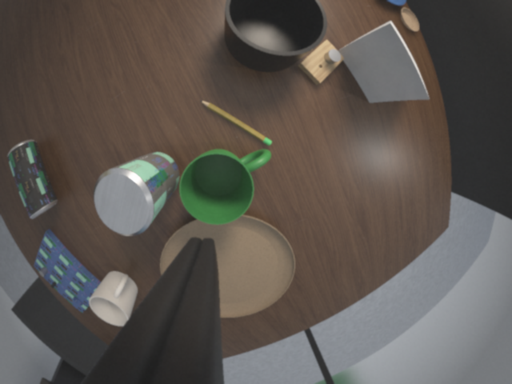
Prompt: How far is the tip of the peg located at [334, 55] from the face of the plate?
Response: 0.016 meters

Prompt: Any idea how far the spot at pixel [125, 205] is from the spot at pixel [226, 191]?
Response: 0.151 meters

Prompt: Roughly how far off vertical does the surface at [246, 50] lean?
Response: 0°

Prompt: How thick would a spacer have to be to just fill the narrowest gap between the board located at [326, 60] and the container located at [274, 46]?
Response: 0.005 meters

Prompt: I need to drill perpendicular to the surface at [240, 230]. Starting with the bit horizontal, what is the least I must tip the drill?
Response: 88°

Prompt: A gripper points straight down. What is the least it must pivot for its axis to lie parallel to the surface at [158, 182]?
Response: 0°

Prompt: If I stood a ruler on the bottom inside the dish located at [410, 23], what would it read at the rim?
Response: 0.011 meters

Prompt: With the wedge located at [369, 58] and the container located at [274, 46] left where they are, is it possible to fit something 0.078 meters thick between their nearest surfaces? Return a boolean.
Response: false

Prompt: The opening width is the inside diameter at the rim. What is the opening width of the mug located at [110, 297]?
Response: 0.074 meters

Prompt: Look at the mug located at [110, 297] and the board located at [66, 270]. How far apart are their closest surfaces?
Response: 0.009 meters

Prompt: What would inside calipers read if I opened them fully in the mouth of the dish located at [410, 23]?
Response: 0.054 meters

